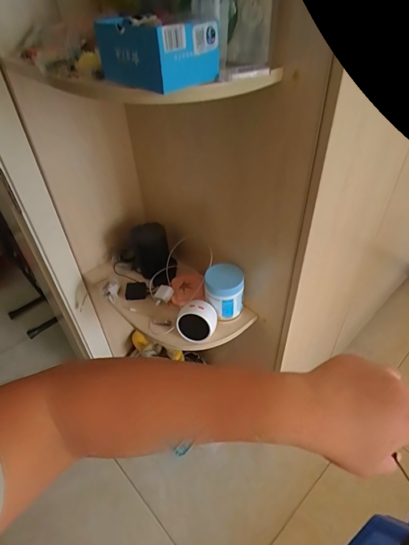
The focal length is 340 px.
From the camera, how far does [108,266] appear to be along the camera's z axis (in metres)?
1.033

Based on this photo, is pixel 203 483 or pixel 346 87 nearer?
pixel 346 87

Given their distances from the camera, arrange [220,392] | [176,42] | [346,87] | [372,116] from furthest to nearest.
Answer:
1. [372,116]
2. [346,87]
3. [176,42]
4. [220,392]

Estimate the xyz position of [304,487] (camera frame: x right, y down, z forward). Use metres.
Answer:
(0.355, 0.762, 1.207)

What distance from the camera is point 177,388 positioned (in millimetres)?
262

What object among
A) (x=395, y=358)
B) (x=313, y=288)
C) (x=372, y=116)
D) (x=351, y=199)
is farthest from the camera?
(x=395, y=358)

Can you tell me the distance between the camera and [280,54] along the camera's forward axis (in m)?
0.508

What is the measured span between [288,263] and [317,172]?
23.8cm

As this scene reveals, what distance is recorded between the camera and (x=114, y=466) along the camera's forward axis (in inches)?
46.99

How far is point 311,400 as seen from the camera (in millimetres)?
248

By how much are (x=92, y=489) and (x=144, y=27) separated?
132.0 cm

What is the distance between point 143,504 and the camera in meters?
1.159

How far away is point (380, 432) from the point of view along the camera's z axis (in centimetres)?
24.2

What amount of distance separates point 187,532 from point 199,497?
4.02 inches

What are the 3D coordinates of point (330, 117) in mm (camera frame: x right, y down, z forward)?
(188, -232, 508)

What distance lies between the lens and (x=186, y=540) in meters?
1.100

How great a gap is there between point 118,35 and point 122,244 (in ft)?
2.261

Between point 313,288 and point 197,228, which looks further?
point 197,228

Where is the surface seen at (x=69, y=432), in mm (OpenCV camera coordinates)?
(-98, 116, 246)

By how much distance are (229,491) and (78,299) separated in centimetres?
84.9

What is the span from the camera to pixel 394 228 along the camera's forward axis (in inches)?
42.57

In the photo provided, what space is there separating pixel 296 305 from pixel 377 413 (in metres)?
0.555

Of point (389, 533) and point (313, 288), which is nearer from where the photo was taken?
point (389, 533)
